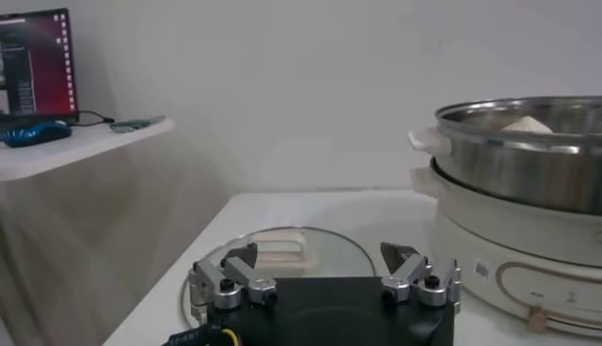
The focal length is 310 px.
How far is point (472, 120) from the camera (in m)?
0.485
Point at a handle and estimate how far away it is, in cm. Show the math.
Pixel: (427, 141)
Edge pixels: (409, 141), (450, 141)
Size in pixels = 450 - 409 = 41 px
Physical size: about 4.8 cm
Distance from the camera = focal length * physical size / size in pixels = 310 * 4.8 / 41 = 36.3 cm
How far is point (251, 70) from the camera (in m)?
0.705
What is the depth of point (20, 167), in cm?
36.4
